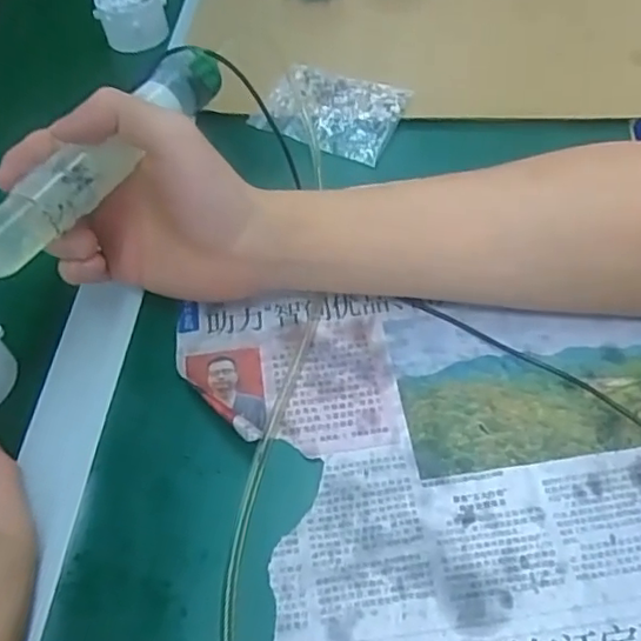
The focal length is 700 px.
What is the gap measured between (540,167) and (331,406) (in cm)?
16.2

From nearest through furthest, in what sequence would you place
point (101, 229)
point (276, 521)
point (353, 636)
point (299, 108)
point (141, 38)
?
point (353, 636), point (276, 521), point (101, 229), point (299, 108), point (141, 38)

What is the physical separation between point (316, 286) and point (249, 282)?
0.122 ft

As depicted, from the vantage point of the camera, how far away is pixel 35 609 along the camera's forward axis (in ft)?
0.965

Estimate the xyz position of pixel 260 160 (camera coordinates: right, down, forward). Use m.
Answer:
(-0.041, -0.109, 0.475)

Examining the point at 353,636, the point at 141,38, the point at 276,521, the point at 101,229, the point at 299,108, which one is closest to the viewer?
the point at 353,636

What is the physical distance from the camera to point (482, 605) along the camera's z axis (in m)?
0.300

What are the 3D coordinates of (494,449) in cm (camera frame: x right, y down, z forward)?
(8.5, 6.3, 34.0)

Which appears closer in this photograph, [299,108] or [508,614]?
[508,614]

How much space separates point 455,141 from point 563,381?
0.617ft

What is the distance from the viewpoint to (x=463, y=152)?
0.462m

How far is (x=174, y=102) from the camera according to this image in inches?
14.04

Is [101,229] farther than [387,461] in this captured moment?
Yes

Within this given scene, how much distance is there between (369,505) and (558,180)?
18.3 centimetres

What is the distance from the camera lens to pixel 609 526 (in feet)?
1.040

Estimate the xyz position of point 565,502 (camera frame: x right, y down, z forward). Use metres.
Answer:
(0.113, 0.084, 0.324)

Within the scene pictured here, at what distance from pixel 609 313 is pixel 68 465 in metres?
0.289

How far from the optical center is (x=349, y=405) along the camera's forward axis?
358 millimetres

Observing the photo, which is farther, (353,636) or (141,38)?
(141,38)

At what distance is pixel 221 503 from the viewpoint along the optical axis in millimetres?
329

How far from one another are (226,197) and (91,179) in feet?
0.207

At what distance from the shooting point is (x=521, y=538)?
1.035 ft

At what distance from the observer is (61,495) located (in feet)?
1.067
